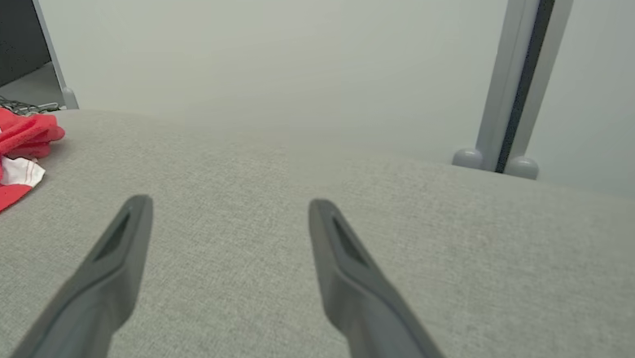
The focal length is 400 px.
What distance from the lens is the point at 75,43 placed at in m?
0.903

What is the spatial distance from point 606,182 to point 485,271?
1.489 feet

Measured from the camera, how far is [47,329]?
2.32 inches

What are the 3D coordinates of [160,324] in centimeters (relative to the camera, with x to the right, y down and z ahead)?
(-8.7, 8.2, 21.0)

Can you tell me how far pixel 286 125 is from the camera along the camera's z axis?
766 millimetres

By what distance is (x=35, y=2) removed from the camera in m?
0.900

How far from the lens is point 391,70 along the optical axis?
64.5 cm

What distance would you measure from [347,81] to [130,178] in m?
0.428

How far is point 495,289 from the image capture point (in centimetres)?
24.5

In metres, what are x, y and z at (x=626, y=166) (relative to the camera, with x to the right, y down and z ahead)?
(0.393, -0.015, 0.588)

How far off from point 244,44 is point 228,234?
0.532m

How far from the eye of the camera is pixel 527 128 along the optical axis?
24.31 inches

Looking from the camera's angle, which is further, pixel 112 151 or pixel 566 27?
pixel 566 27

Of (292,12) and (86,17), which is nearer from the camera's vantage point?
(292,12)

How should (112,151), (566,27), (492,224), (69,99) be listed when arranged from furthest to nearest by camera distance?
(69,99) > (566,27) > (112,151) > (492,224)

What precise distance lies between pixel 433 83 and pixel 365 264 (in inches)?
23.11

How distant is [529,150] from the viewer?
63.0cm

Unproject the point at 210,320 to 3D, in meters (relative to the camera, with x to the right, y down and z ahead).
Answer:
(-0.059, 0.079, 0.214)

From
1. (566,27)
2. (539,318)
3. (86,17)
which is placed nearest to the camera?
(539,318)

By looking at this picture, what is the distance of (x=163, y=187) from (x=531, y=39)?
50.8 centimetres

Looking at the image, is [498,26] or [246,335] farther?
[498,26]

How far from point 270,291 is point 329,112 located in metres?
0.520

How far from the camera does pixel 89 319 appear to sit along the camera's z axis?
6.3 cm
